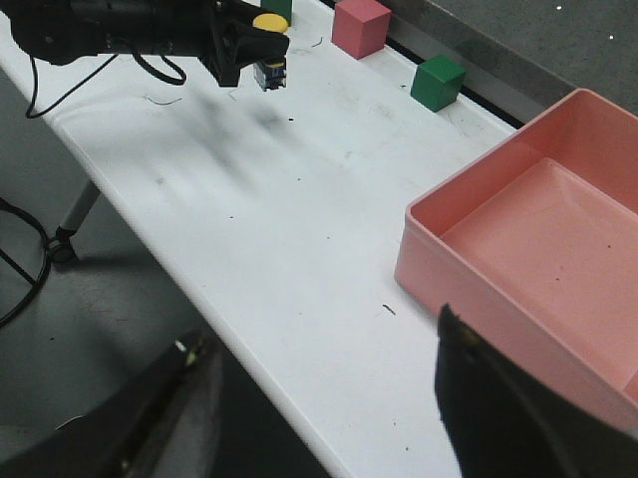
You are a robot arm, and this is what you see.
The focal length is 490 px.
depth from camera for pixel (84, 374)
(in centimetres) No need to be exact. 114
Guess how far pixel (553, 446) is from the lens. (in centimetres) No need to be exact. 7
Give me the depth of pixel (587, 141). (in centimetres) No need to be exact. 59
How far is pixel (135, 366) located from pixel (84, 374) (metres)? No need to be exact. 0.11
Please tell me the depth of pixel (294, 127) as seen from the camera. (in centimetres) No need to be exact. 63
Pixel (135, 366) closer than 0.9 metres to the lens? no
